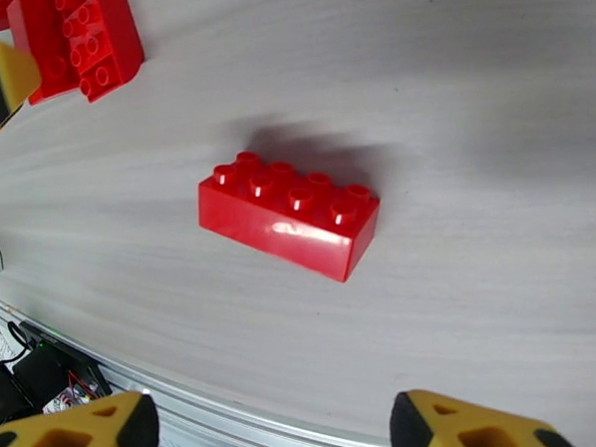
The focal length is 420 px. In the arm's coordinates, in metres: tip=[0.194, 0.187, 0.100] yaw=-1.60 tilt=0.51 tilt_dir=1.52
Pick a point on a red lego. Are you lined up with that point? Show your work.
Red lego: pixel (313, 223)
Where the gripper would land: (399, 240)
Offset right in the image: about -0.023 m
Offset up in the image: about 0.016 m
Image right, in the arm's axes = (cos(yaw), sin(yaw)) = (cos(-1.60), sin(-1.60)) = (-0.029, -1.000)
Image up, in the arm's axes = (-sin(yaw), cos(yaw)) = (1.000, -0.029)
Move = offset right * image right + offset up * image up = -0.023 * (-0.029, -1.000) + 0.016 * (1.000, -0.029) = (0.017, 0.023) m
Target = tip + move = (0.194, 0.187) + (0.017, 0.023) = (0.211, 0.210) m
Distance to move = sqrt(0.017^2 + 0.023^2) = 0.029 m
Lined up (within 0.02 m)? 0.029 >= 0.02, so no
